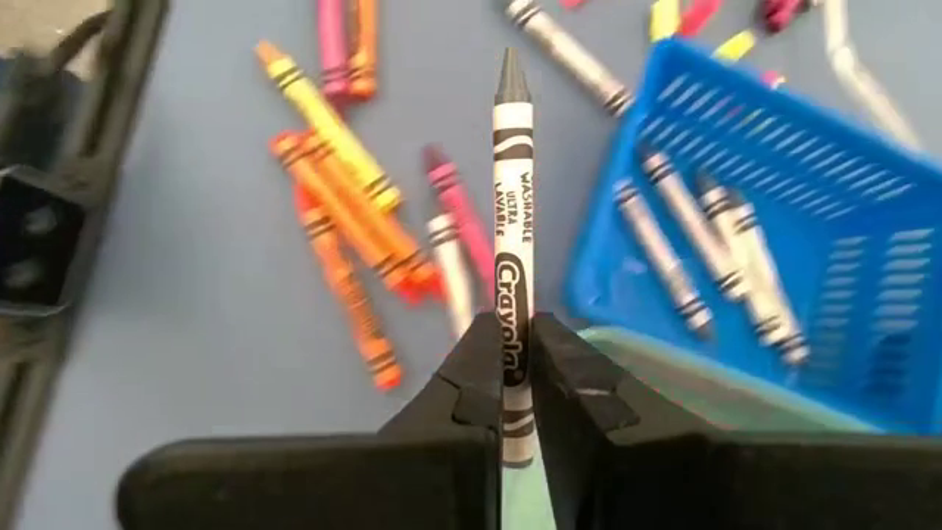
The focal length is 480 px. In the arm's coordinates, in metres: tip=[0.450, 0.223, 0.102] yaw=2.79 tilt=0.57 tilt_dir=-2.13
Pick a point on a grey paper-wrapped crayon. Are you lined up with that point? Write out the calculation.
Grey paper-wrapped crayon: pixel (510, 221)
Going straight down, the gripper lands at: (463, 351)
Offset right in the image ≈ -0.003 m
Offset up in the image ≈ 0.026 m
Image right, in the arm's axes = (cos(yaw), sin(yaw)) = (cos(2.79), sin(2.79)) = (-0.939, 0.344)
Image up, in the arm's axes = (-sin(yaw), cos(yaw)) = (-0.344, -0.939)
Move = offset right × image right + offset up × image up = -0.003 × (-0.939, 0.344) + 0.026 × (-0.344, -0.939) = (-0.006, -0.025) m
Target = tip + move = (0.450, 0.223) + (-0.006, -0.025) = (0.444, 0.198) m
Distance to move = √((-0.006)² + (-0.025)²) = 0.026 m
Lined up (within 0.02 m)? 0.026 ≥ 0.02, so no
